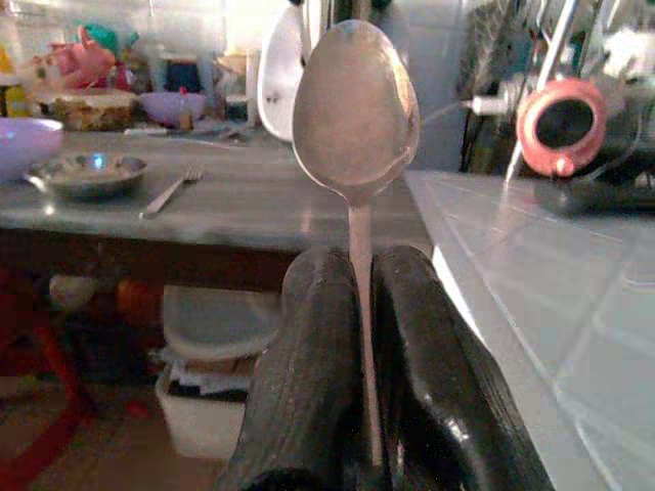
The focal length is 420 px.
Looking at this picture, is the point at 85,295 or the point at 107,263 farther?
the point at 85,295

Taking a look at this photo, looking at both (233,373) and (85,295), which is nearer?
(233,373)

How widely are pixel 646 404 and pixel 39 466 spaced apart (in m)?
1.017

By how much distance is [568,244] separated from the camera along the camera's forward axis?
0.451m

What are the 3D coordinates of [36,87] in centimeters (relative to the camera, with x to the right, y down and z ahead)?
(-57.9, -30.5, 82.4)

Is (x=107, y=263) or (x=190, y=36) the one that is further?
(x=190, y=36)

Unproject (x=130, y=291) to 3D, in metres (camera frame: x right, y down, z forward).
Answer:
(-0.475, 0.124, 1.001)

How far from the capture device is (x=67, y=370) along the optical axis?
895 mm

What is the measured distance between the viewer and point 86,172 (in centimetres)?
54.9

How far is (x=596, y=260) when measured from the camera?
420 mm

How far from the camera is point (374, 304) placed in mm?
88

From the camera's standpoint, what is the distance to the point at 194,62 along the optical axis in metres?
0.973

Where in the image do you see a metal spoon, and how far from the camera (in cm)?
[355, 102], 12.4 cm

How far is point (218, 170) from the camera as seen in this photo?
631 mm

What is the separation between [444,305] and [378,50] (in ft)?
0.290

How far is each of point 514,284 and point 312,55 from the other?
0.305 meters

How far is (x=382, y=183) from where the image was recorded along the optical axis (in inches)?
4.80

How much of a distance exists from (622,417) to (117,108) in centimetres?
90.0
